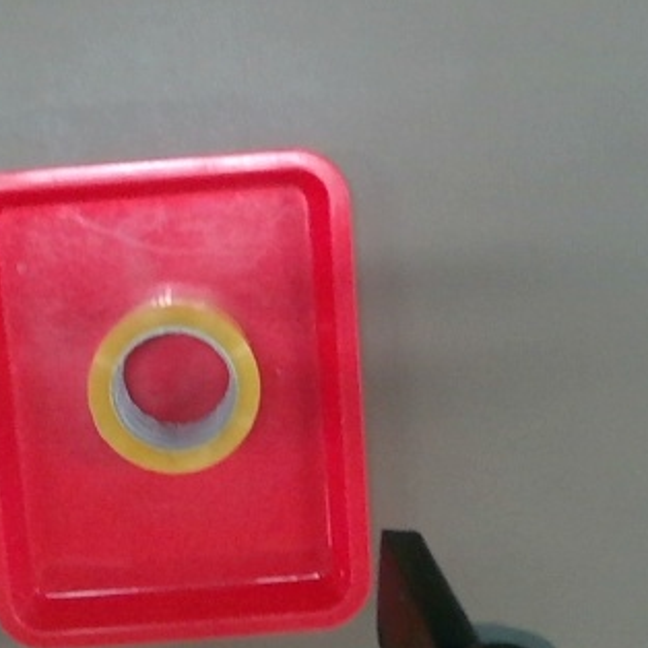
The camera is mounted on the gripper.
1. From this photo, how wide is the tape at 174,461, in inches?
About 4.3 in.
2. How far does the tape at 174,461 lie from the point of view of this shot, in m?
I'd say 0.522 m.
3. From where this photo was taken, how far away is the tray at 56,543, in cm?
The tray at 56,543 sits about 57.9 cm away.
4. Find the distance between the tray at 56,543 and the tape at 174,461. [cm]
Looks like 12.8 cm.
